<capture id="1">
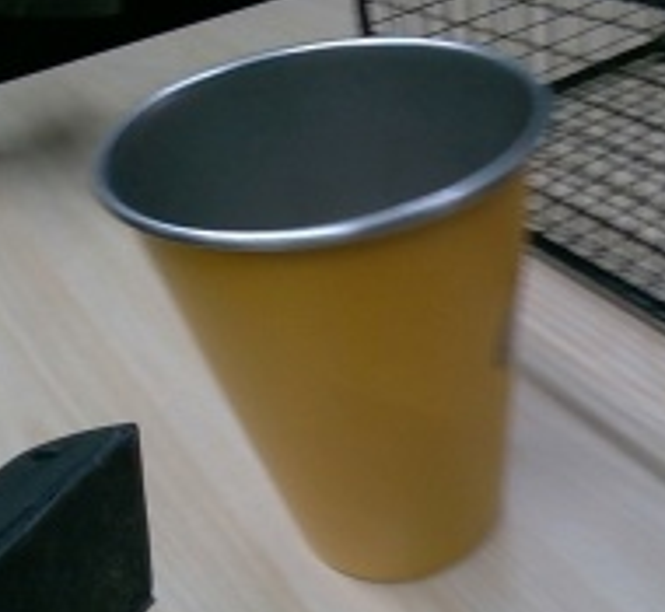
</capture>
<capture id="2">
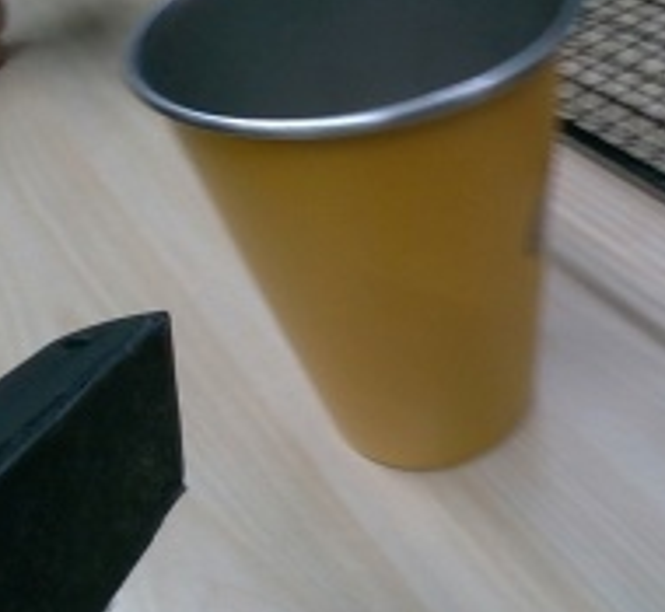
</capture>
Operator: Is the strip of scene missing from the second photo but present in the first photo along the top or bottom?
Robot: top
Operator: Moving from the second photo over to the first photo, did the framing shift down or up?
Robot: up
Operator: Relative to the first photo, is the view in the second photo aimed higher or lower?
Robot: lower
